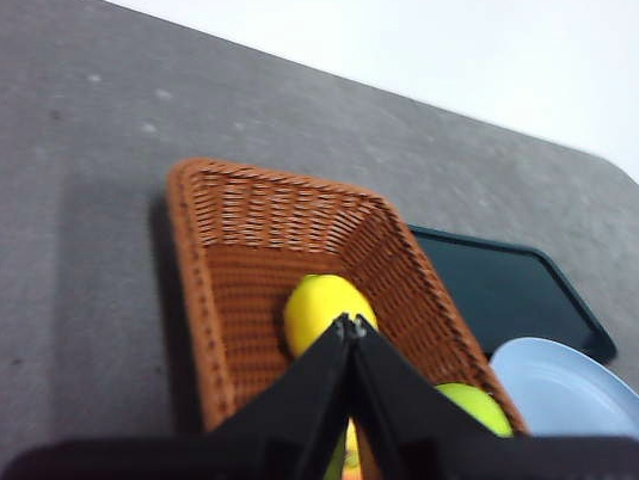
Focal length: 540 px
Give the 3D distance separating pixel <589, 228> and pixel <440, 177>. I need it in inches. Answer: about 10.5 in
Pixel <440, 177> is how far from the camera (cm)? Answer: about 70.1 cm
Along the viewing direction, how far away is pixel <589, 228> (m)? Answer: about 0.787 m
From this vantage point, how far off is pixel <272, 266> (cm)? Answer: about 42.3 cm
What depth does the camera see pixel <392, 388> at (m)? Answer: about 0.093 m
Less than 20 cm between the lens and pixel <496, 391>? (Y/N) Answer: N
